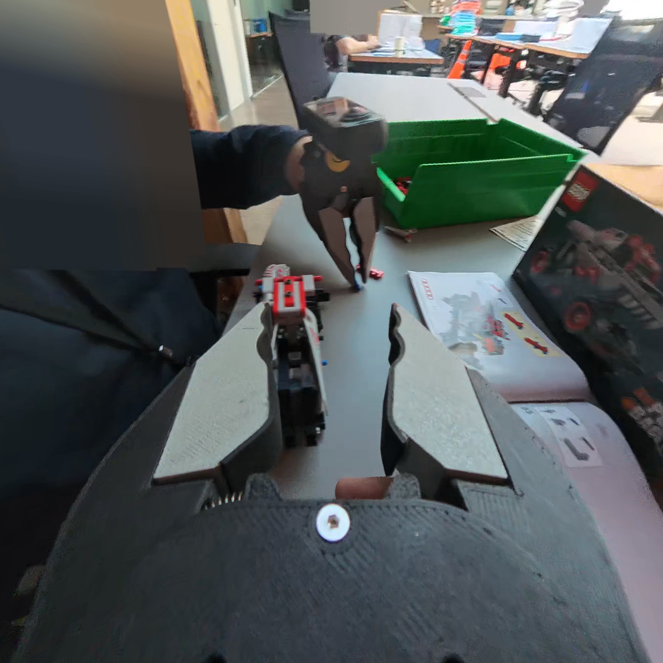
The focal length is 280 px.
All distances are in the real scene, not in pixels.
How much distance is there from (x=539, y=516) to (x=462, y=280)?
1.194 ft

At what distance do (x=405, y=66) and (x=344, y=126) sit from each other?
3124mm

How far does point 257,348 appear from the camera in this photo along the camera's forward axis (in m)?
0.100

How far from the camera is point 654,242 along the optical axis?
0.713 feet

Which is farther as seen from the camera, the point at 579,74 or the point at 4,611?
the point at 579,74

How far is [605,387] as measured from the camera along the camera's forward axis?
25.5cm

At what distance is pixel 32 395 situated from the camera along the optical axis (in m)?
0.194

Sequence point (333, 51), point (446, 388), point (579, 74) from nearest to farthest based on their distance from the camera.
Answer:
1. point (446, 388)
2. point (579, 74)
3. point (333, 51)

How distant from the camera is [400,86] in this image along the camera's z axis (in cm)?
131.9

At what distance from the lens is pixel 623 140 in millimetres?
3090

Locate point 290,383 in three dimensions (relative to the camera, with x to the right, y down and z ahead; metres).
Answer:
(-0.028, 0.036, 0.191)

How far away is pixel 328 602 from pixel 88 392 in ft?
0.890

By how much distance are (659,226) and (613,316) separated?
0.246 feet

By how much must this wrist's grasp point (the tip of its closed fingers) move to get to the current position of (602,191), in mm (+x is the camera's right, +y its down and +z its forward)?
(252, -116, 106)

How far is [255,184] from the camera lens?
1.245 ft

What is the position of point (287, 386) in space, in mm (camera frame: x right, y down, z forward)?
(-30, 37, 189)

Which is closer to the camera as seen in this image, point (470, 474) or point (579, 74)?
point (470, 474)

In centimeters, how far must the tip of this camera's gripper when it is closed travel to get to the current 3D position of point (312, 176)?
20.0

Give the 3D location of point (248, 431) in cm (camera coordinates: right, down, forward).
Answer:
(-2.1, 2.5, 7.0)

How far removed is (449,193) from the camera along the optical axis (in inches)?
16.57

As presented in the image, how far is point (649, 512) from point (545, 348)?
0.468 ft

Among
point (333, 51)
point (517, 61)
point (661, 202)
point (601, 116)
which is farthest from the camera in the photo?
point (517, 61)

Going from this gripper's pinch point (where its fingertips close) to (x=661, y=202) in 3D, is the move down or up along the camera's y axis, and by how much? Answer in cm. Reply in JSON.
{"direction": "up", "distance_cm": 9.2}

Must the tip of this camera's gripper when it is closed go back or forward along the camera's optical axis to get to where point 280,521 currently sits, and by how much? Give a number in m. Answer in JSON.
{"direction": "back", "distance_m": 0.103}

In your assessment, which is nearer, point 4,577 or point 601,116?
point 4,577

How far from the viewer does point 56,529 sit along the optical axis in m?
0.218

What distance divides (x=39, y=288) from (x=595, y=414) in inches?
18.05
